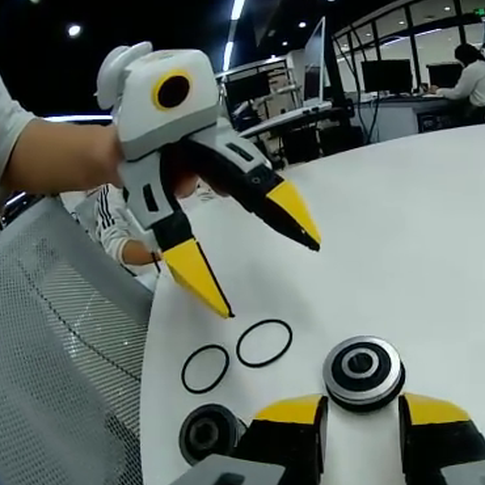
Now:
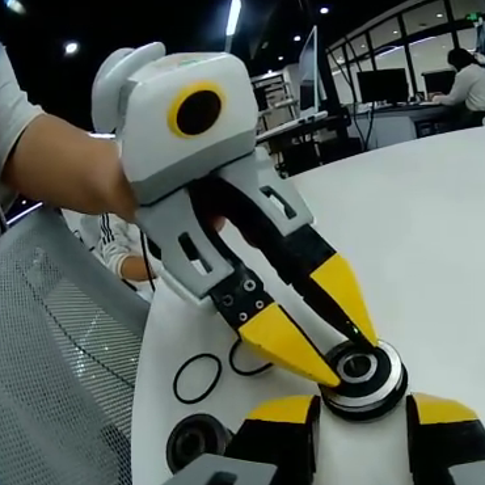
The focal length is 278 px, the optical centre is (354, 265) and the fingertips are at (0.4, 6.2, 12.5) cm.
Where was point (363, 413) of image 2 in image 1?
[365, 405]
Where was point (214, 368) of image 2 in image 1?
[221, 359]
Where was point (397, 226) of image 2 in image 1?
[397, 223]
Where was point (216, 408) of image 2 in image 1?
[226, 398]
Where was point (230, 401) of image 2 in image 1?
[239, 392]
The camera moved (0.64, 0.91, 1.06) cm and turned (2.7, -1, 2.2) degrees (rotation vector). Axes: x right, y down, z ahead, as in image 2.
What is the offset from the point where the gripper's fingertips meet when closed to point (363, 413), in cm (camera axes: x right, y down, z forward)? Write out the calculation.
Match in image 1: (365, 405)
Lens distortion: significant, but it mostly cancels in the depth
Corrected for the turn = (365, 405) rotated by (-2.7, 1, -2.2) degrees = (376, 421)
Disparity in x = 376 - 363 = 13 px
Pixels from centre = 376 - 354 = 22 px
Depth = (focal length * move right - pixels from centre * move ahead) / disparity = (278 * 0.64 - 22 * 1.06) / 13 = (177.92 - 23.32) / 13 = 154.6 / 13 = 11.9 cm
Right of the camera: about 0.4 cm
Down from the camera: about 7.0 cm
Offset = (right, down, depth) - fingertips = (0.4, 7.0, 11.9) - (0.4, 6.2, 12.5) = (0.0, 0.8, -0.6) cm
If I closed now, would that point be between the fingertips? yes
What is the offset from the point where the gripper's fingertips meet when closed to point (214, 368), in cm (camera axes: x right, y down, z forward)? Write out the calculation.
Match in image 1: (221, 359)
Lens distortion: too large to triangulate
Estimated depth: about 16.3 cm
Right of the camera: about -9.6 cm
Down from the camera: about 7.1 cm
Offset = (right, down, depth) - fingertips = (-9.6, 7.1, 16.3) - (0.4, 6.2, 12.5) = (-10.0, 0.9, 3.8) cm
If I closed now, would that point be between the fingertips? no
